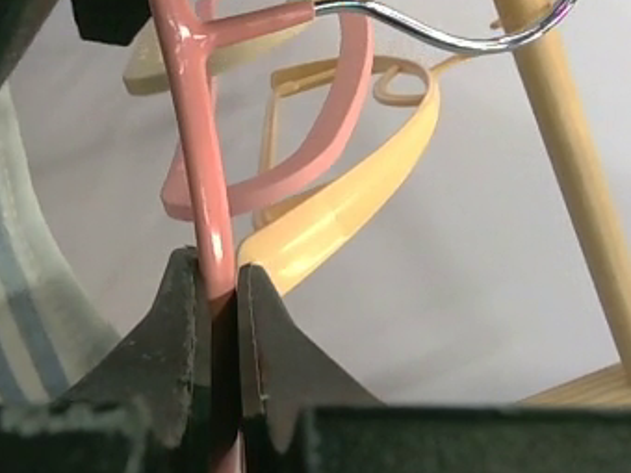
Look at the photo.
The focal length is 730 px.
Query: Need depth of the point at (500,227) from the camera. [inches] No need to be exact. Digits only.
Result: 29
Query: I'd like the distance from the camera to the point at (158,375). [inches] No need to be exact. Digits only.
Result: 3
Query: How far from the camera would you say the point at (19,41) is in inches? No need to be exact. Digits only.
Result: 3
